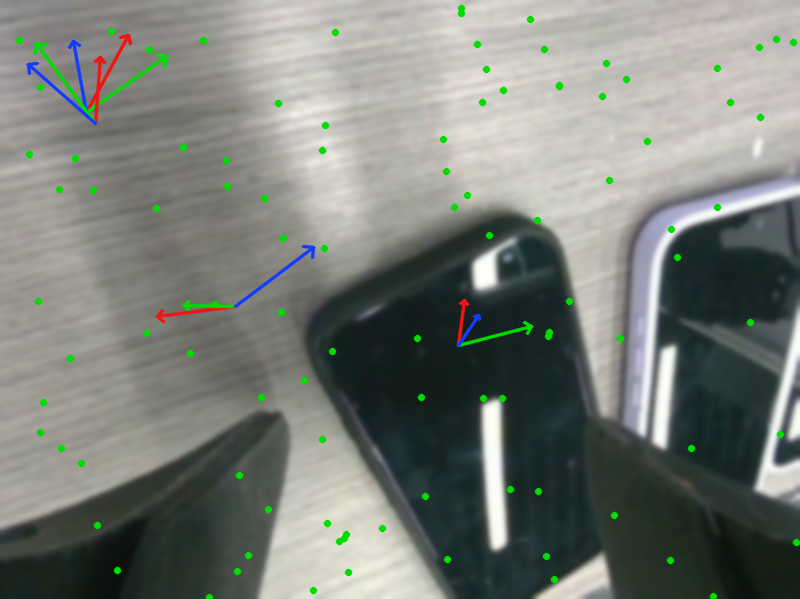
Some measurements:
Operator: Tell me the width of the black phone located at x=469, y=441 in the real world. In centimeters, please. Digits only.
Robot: 7.5
